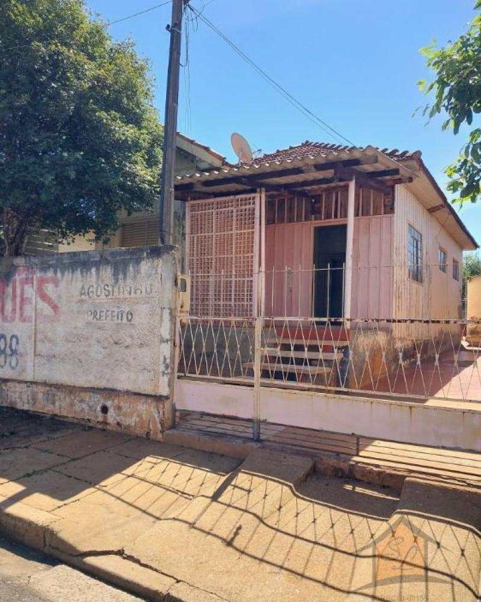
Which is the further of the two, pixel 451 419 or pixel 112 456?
pixel 112 456

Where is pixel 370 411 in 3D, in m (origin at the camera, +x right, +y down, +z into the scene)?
(1.17, 0.99, 4.11)

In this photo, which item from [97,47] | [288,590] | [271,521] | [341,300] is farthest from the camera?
[341,300]

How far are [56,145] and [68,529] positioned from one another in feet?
19.3

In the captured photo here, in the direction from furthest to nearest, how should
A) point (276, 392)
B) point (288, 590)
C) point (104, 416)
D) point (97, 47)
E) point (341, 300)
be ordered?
point (341, 300) → point (97, 47) → point (104, 416) → point (276, 392) → point (288, 590)

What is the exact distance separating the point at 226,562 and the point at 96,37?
27.2ft

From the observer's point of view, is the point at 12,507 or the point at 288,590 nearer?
the point at 288,590

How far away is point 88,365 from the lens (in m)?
5.85

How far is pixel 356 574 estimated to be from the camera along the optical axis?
9.17 feet

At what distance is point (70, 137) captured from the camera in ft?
25.1

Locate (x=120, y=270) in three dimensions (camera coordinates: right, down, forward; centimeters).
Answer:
(-149, -38, 566)

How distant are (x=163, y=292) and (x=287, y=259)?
4580mm

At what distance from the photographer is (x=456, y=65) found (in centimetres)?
348

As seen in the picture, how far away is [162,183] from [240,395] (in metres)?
3.37

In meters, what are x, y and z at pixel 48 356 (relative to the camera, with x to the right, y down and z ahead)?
(-2.63, 0.75, 6.23)

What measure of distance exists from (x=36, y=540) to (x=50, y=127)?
6364 millimetres

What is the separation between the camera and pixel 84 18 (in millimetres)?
7586

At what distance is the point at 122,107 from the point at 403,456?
722cm

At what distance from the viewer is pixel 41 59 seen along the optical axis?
22.9 ft

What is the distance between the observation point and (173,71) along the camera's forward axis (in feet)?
22.0

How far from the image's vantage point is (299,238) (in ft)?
30.5

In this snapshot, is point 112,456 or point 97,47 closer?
point 112,456

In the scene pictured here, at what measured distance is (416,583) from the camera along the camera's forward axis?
2629mm
